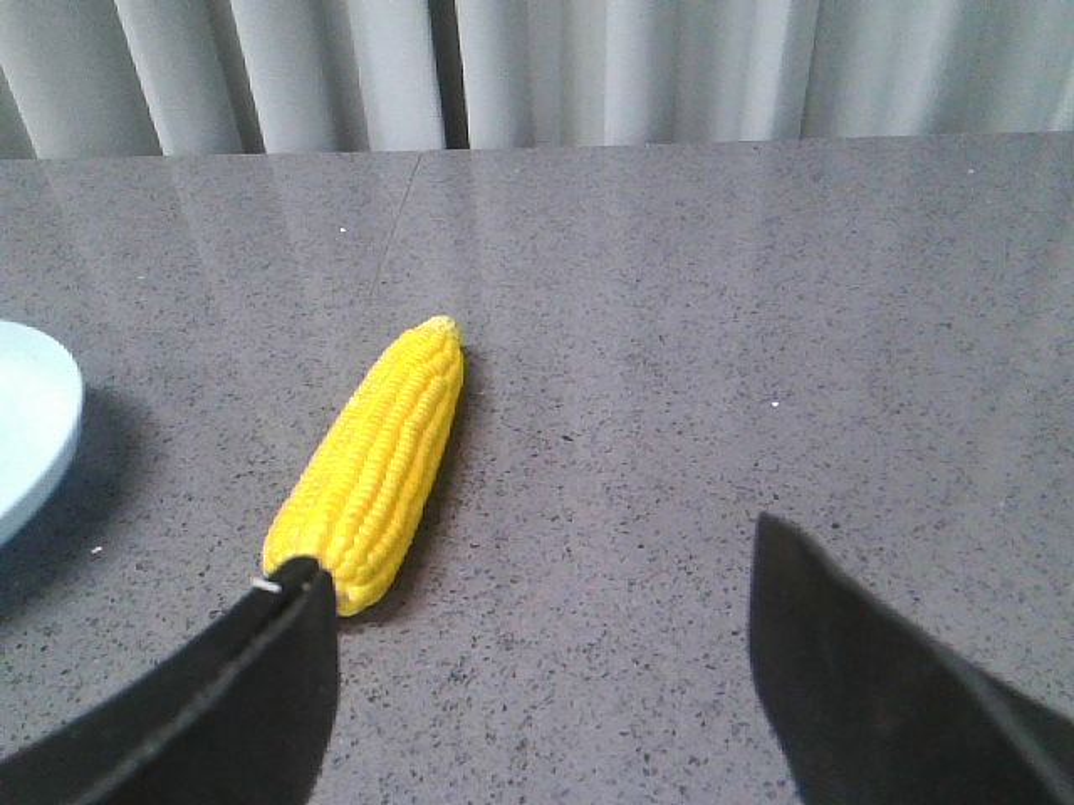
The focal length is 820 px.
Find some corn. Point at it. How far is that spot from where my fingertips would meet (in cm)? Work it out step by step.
Where the fingertips would meet: pixel (552, 609), depth ≈ 11.7 cm
Corn: pixel (353, 510), depth ≈ 30.5 cm
Forward = object depth − fingertip depth = 30.5 − 11.7 = 18.8 cm
Right of the fingertips ≈ -6.9 cm
Down from the fingertips ≈ 1.5 cm
Distance = √(forward² + right² + down²) = √(18.8² + (-6.9)² + 1.5²) = 20.1 cm
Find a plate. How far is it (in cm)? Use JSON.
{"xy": [39, 369], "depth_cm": 40.9}
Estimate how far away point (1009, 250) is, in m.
0.517
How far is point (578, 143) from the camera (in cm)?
69.6
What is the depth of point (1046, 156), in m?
0.622
